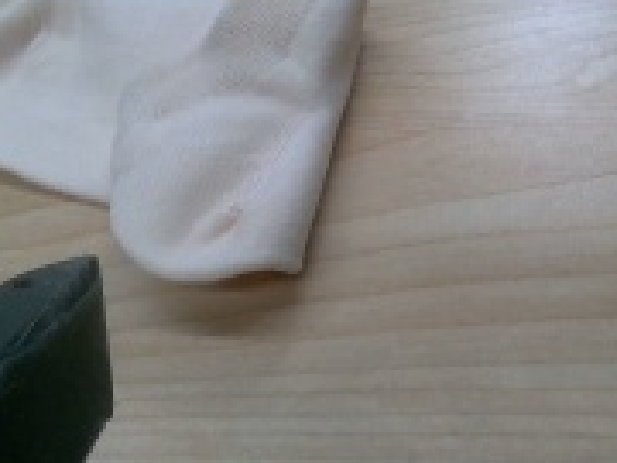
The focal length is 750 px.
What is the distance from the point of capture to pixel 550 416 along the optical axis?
0.122 meters

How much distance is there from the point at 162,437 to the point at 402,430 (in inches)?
1.70

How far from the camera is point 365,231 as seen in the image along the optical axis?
6.17 inches

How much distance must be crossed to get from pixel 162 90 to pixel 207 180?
0.104ft

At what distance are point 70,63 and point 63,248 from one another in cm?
7.7

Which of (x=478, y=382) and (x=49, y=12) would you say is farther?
(x=49, y=12)

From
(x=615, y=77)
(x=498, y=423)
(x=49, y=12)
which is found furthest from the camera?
(x=49, y=12)

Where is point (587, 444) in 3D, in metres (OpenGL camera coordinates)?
(0.045, -0.034, -0.117)

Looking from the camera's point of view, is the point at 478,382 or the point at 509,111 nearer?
the point at 478,382

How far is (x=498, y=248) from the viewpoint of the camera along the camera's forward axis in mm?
147

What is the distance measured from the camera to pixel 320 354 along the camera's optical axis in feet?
0.455

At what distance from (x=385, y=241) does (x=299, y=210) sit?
1.9 centimetres

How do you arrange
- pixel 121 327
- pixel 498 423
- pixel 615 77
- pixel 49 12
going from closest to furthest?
pixel 498 423 → pixel 121 327 → pixel 615 77 → pixel 49 12

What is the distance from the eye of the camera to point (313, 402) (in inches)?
5.21

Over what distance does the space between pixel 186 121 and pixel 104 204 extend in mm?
30

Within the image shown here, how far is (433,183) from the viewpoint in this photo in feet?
0.531

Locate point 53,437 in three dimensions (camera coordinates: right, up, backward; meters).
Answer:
(-0.027, -0.022, -0.080)

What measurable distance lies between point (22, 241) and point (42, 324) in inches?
4.06

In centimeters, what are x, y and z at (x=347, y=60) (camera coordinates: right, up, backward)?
(1.0, 4.0, -17.8)

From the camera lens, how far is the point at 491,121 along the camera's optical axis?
0.171 meters

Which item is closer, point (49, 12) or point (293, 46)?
point (293, 46)

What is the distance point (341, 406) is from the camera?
0.429ft

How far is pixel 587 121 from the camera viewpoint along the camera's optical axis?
0.542ft
